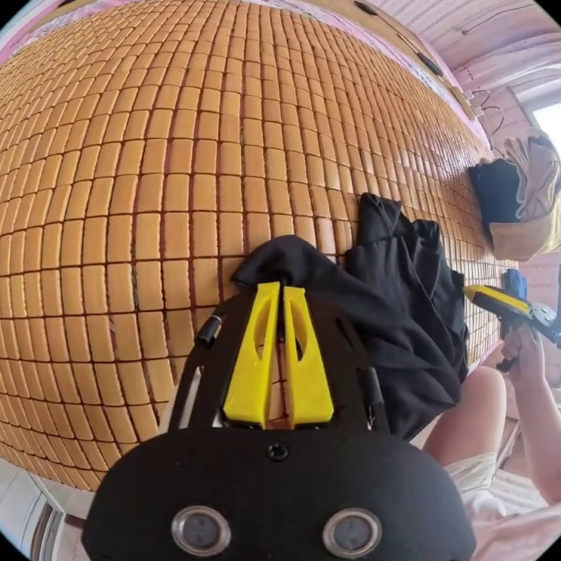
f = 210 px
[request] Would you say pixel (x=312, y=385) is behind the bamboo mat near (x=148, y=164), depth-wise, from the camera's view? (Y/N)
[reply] N
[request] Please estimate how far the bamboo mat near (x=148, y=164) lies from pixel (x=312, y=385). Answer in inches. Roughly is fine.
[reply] I get 8 inches.
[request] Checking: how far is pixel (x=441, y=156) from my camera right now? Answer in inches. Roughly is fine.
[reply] I'd estimate 13 inches.
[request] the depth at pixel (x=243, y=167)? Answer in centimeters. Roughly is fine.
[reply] Pixel (x=243, y=167) sits about 18 centimeters away.
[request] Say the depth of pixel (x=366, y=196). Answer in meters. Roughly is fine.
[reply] 0.22 meters or so.
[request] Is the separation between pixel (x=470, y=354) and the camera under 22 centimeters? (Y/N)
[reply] N
